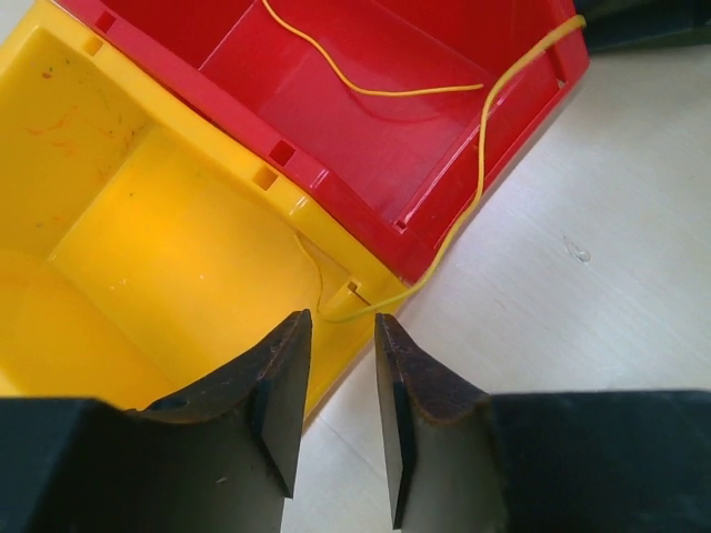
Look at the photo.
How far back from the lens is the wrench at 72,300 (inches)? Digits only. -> wrench not found
how far the point at 172,378 from the point at 130,119
In inches, please. Digits only. -> 5.1
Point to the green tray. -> can't see any green tray
From the camera, how far is the point at 612,370 (inches)? Digits only. -> 7.4
Is distance camera to the yellow bin at 144,244 smaller than 4 inches? -> no
